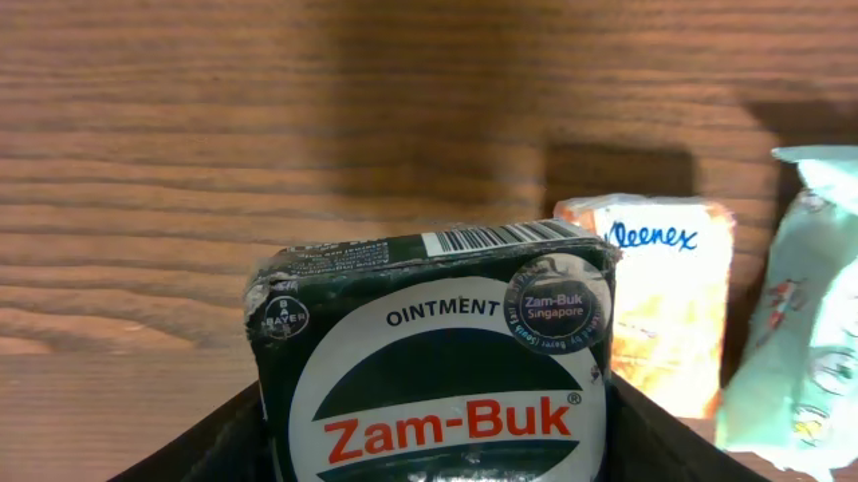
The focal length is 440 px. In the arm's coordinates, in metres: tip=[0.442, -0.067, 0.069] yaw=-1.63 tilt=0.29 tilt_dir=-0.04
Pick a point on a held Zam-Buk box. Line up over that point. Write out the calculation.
Held Zam-Buk box: at (436, 362)
Spot straight below the gripper: (427, 395)
Gap right in the picture ~ 0.001 m
Gap up in the picture ~ 0.019 m
Picture right, in the arm's axes = (cos(yaw), sin(yaw)) = (cos(-1.63), sin(-1.63)) = (-0.059, -0.998)
Picture up, in the arm's axes = (-sin(yaw), cos(yaw)) = (0.998, -0.059)
Move = gap right * picture right + gap up * picture up = 0.001 * (-0.059, -0.998) + 0.019 * (0.998, -0.059) = (0.019, -0.002) m
Goal = tip + move = (0.442, -0.067) + (0.019, -0.002) = (0.461, -0.069) m
Distance to move = sqrt(0.019**2 + (-0.002)**2) = 0.019 m
Lined up already (within 0.02 m)? 0.019 < 0.02, so yes
